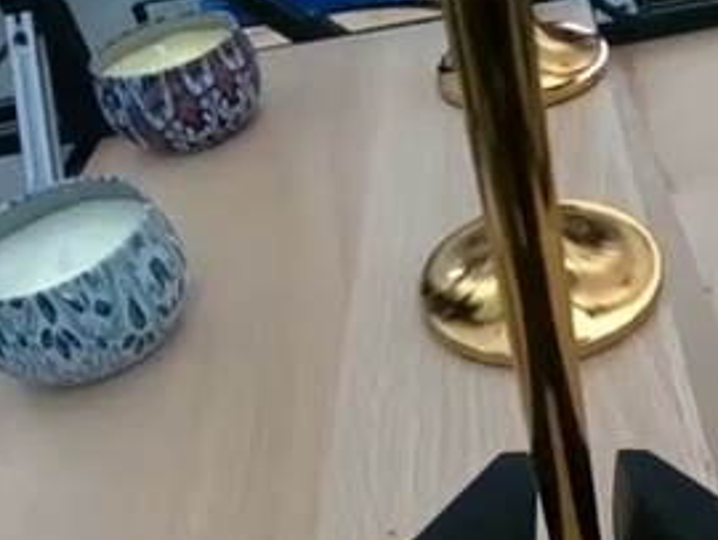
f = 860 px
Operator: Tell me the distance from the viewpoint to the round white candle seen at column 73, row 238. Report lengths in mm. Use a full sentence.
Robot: The camera is separated from the round white candle seen at column 73, row 238 by 246 mm.
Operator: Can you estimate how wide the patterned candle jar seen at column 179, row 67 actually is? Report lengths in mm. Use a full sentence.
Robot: The patterned candle jar seen at column 179, row 67 has a width of 59 mm.
